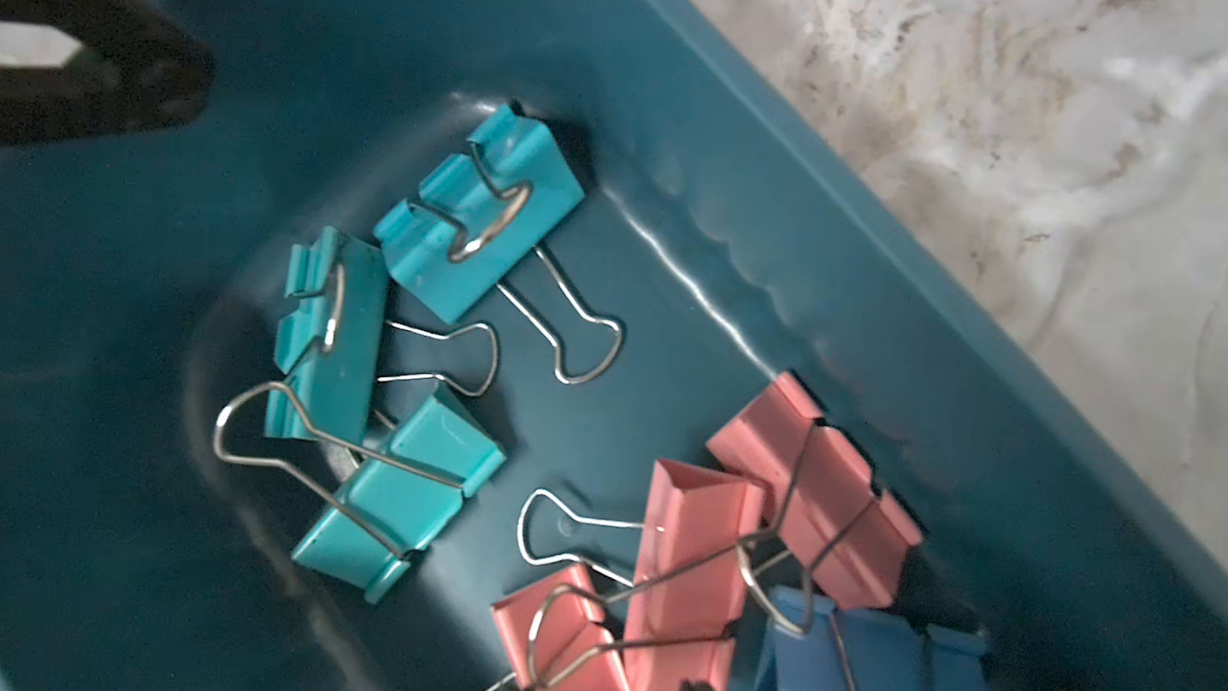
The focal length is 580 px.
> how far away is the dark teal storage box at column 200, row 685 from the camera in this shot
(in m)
Estimated at 0.127 m.
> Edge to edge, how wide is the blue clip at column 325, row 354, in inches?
My estimate is 1.1 in.
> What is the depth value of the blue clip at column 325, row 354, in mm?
Maybe 147 mm.
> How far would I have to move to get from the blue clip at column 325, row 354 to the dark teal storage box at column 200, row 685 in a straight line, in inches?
approx 2.9 in
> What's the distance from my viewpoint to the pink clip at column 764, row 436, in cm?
It's 14.1 cm away.
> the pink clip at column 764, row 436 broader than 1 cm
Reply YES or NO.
YES
